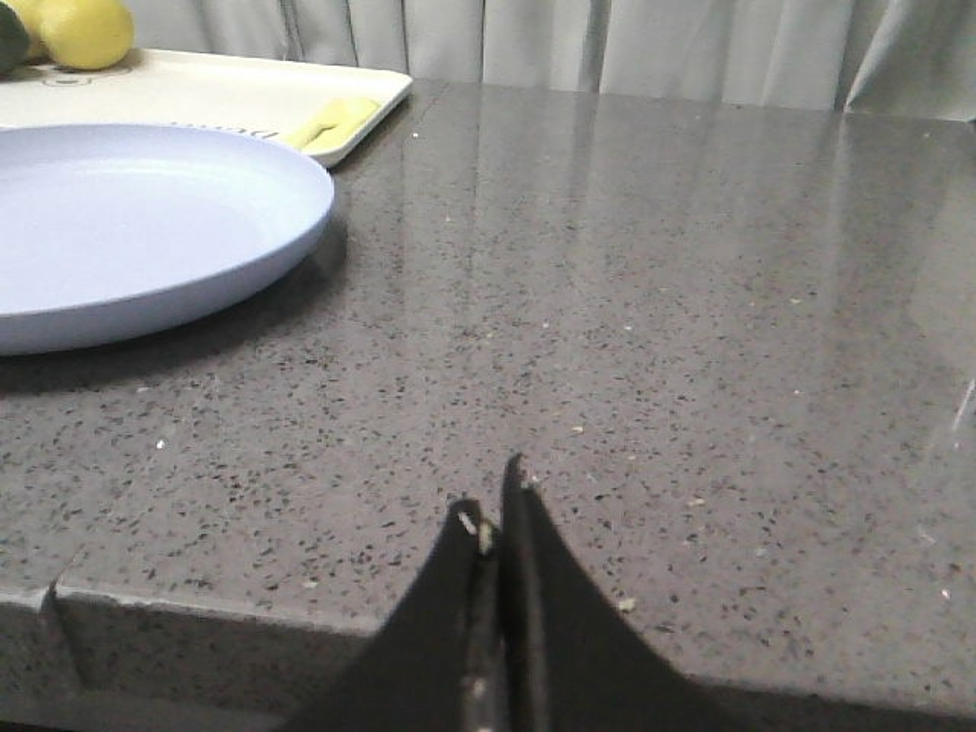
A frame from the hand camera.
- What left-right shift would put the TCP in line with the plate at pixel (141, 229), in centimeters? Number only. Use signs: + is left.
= 17.0
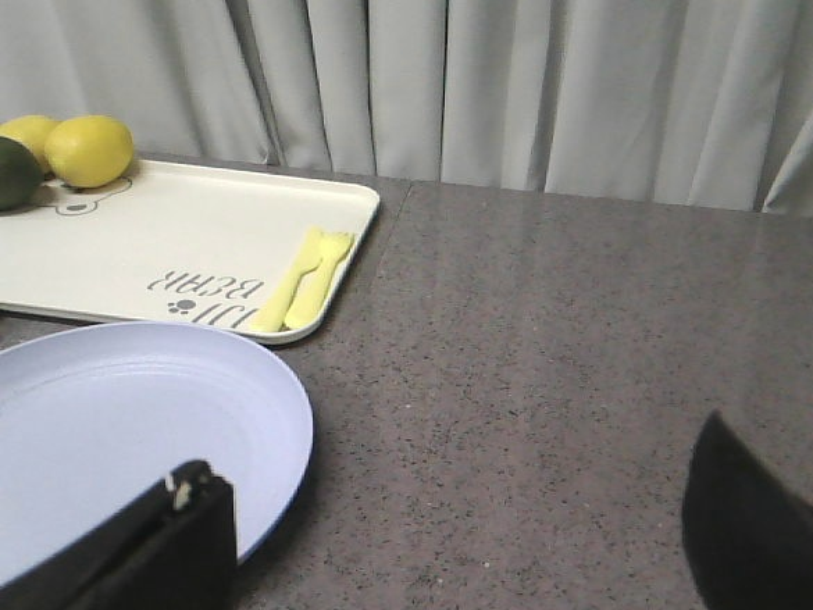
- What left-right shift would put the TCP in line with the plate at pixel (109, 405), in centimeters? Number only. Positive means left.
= 20.7
